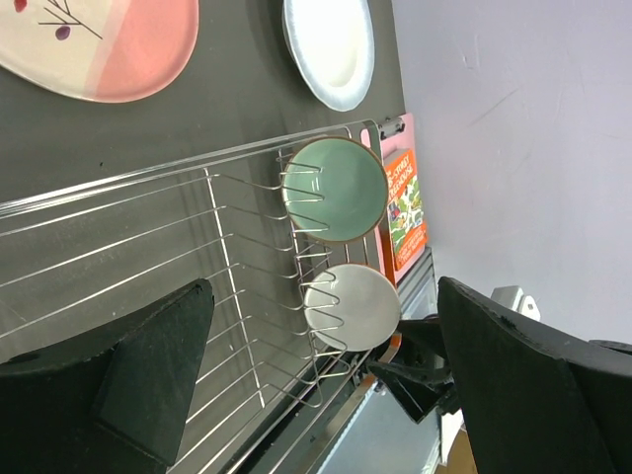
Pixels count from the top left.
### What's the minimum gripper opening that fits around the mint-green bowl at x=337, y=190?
0.119 m

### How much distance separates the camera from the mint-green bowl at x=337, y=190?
0.433 m

